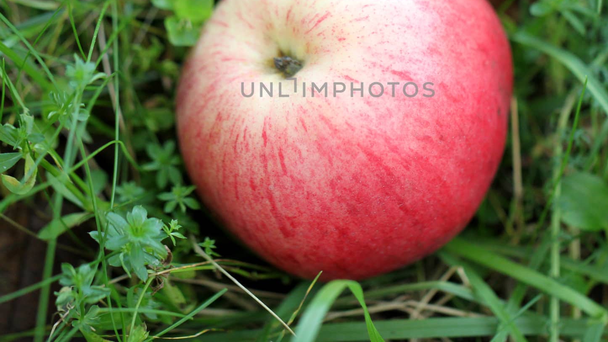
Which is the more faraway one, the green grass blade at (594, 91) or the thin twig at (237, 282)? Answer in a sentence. That's the green grass blade.
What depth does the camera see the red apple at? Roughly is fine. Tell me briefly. Roughly 16 centimetres from the viewpoint.
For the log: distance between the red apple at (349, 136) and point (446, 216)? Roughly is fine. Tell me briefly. About 3 centimetres.
